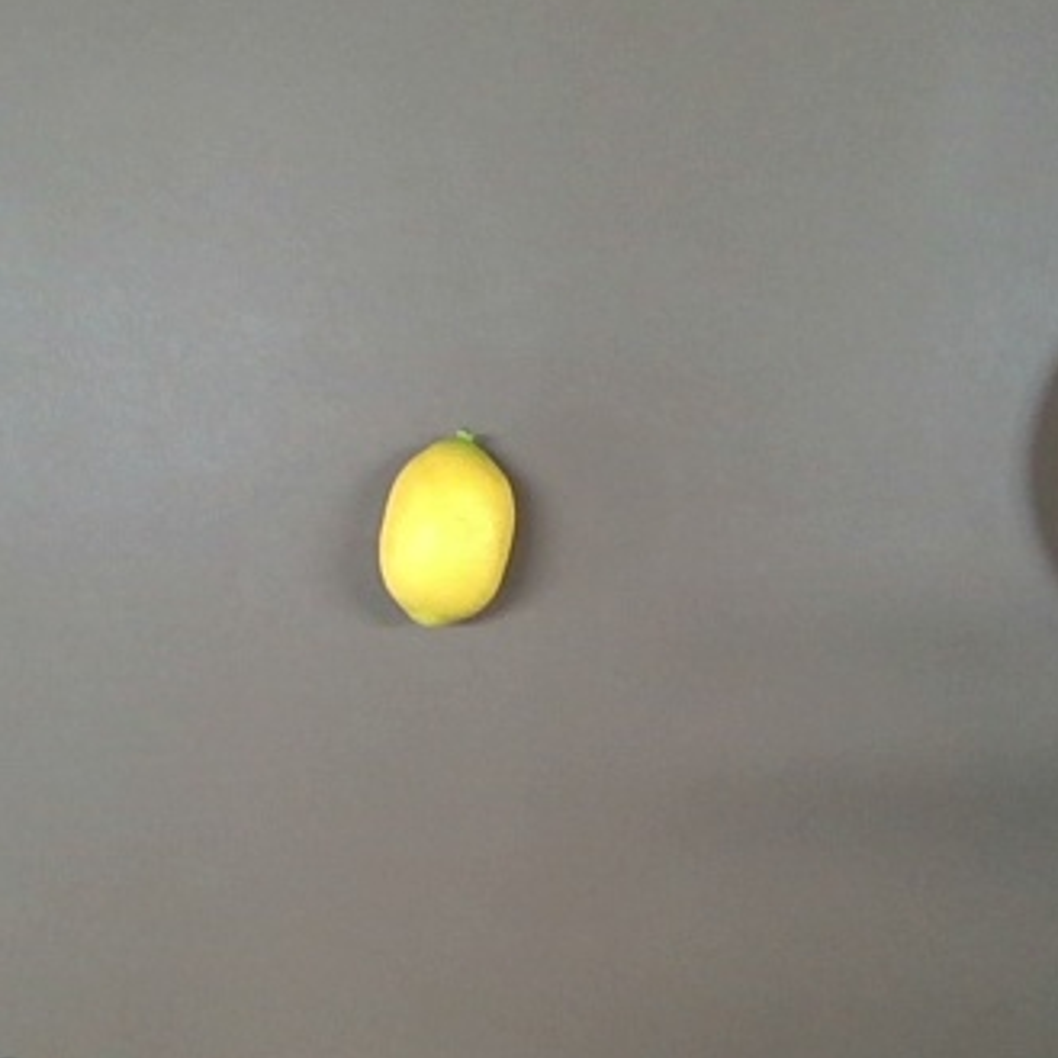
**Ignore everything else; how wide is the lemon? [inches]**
Approx. 2.5 inches

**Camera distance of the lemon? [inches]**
Approx. 22.5 inches

